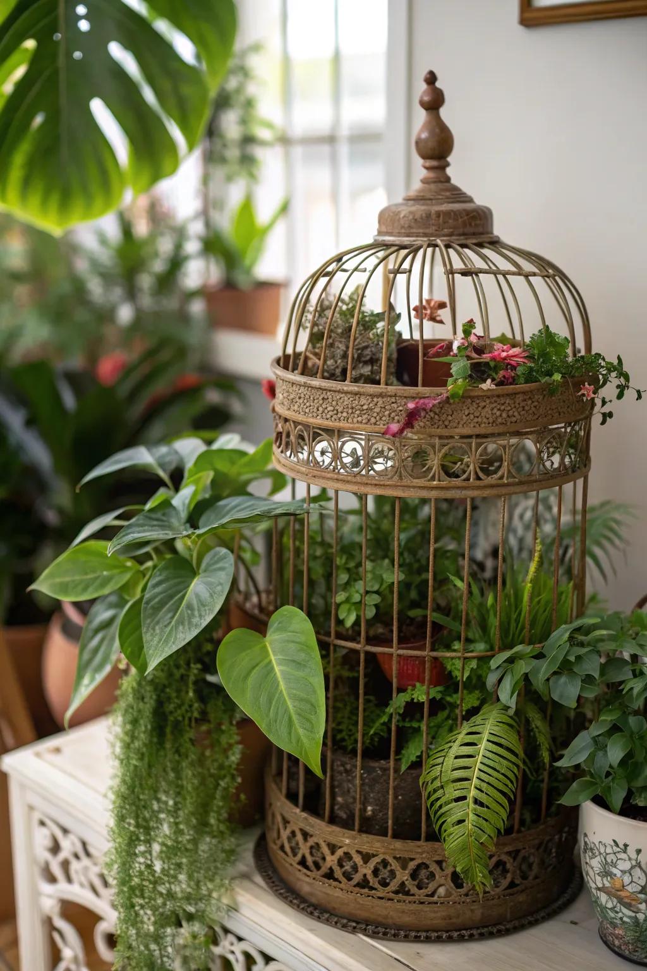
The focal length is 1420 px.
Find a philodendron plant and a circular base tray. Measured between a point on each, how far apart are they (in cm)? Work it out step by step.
Philodendron plant: at (191, 585), depth ≈ 106.0 cm
Circular base tray: at (400, 933), depth ≈ 107.9 cm
Gap in the image plane ≈ 31.0 cm
Depth gap = 107.9 − 106.0 = 1.9 cm
Straight-line distance = √(gap in the image plane² + depth gap²) = √(31.0² + 1.9²) = 31.1 cm
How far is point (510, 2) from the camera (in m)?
1.244
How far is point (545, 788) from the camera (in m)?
1.099
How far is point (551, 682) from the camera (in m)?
1.028
